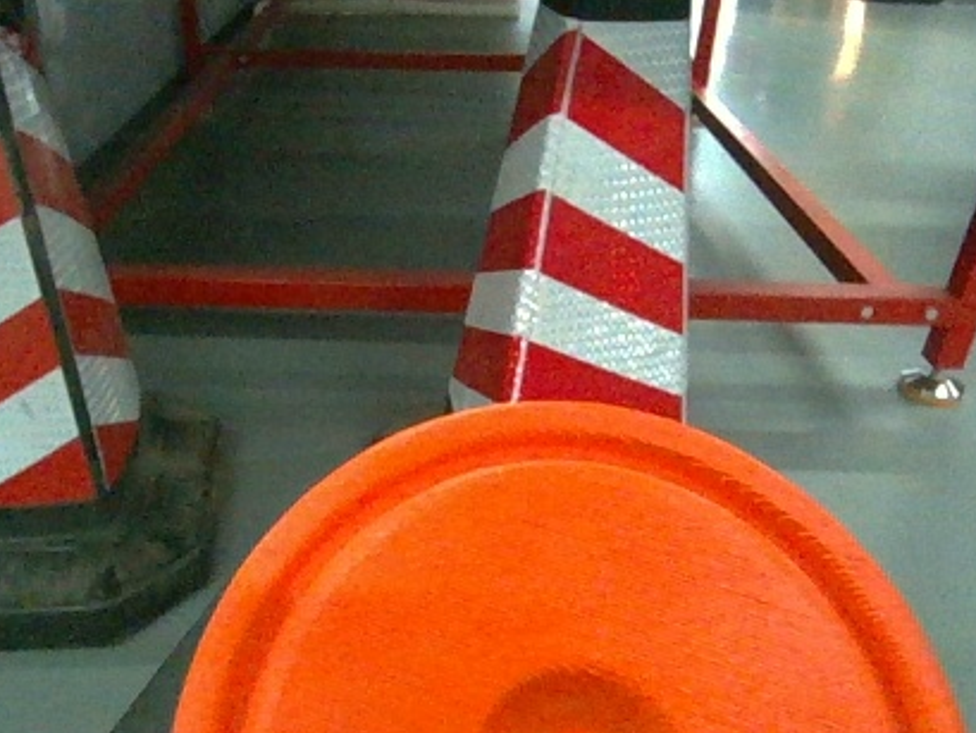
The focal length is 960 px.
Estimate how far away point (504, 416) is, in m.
0.068
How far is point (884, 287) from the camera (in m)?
1.212
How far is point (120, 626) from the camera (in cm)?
85.4
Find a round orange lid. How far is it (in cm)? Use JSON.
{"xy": [554, 679], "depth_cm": 6.2}
